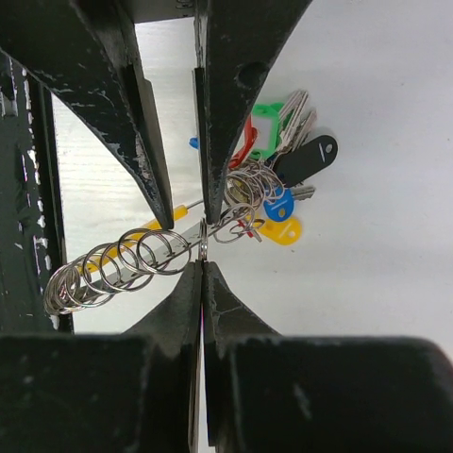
> tcp to the blue tag at 279,209 along the approach axis, how far
Answer in cm.
I'd say 8.8 centimeters.
> The gripper needs to line up with the blue tag at 279,209; what side-to-side move does that take? Answer in cm.
It comes to 5.2 centimeters right.
